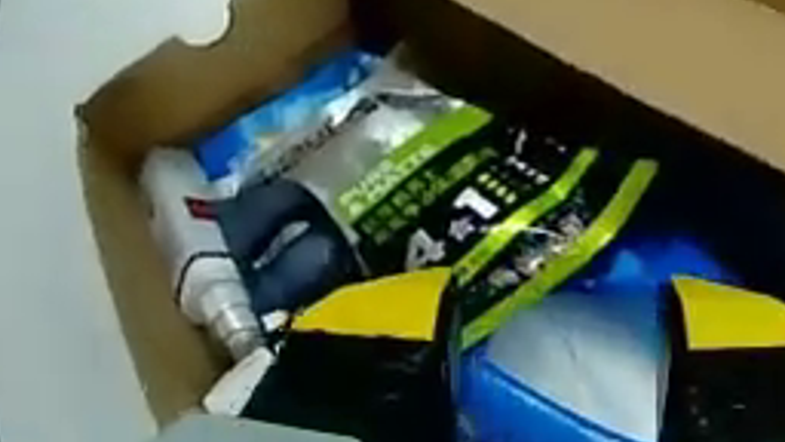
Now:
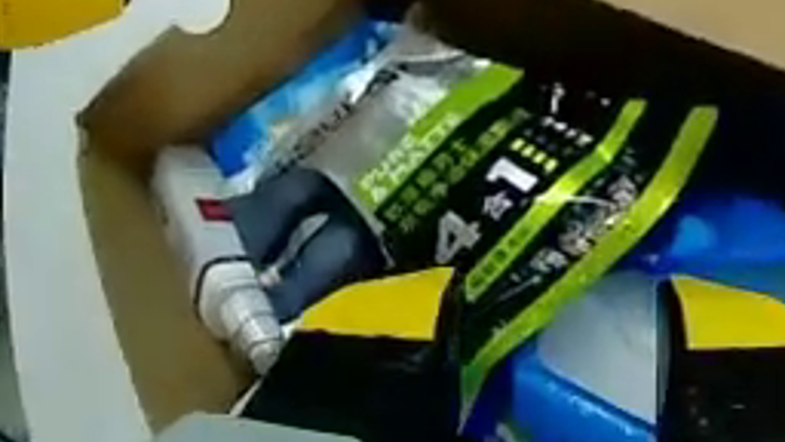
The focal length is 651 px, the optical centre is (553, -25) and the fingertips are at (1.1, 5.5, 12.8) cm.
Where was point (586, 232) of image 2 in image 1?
[537, 257]
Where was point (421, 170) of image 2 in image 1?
[396, 191]
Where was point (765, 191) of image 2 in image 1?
[696, 236]
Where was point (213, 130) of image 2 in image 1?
[201, 136]
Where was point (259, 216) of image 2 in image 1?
[242, 219]
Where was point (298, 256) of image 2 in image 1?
[279, 257]
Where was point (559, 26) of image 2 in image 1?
[528, 77]
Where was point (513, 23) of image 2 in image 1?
[487, 68]
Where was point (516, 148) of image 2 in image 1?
[482, 181]
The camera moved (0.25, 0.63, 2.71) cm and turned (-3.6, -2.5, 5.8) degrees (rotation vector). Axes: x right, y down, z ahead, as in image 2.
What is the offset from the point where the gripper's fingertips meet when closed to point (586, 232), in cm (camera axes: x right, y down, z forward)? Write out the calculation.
Match in image 1: (537, 257)
Lens distortion: too large to triangulate
Depth by eye ≈ 14.1 cm
Right of the camera ≈ 0.8 cm
Down from the camera ≈ 5.9 cm
Offset = (right, down, depth) - fingertips = (0.8, 5.9, 14.1) - (1.1, 5.5, 12.8) = (-0.3, 0.4, 1.3) cm
Between the fingers? maybe
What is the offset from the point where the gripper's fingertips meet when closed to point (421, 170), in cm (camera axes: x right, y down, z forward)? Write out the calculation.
Match in image 1: (396, 191)
Lens distortion: too large to triangulate
Depth by eye ≈ 18.3 cm
Right of the camera ≈ -3.9 cm
Down from the camera ≈ 5.7 cm
Offset = (right, down, depth) - fingertips = (-3.9, 5.7, 18.3) - (1.1, 5.5, 12.8) = (-5.0, 0.2, 5.5) cm
Between the fingers? no
